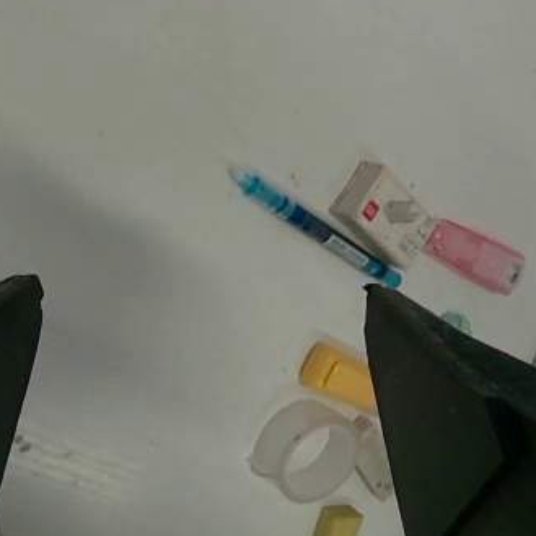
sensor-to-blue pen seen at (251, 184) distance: 0.277 meters
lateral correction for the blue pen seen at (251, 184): Right
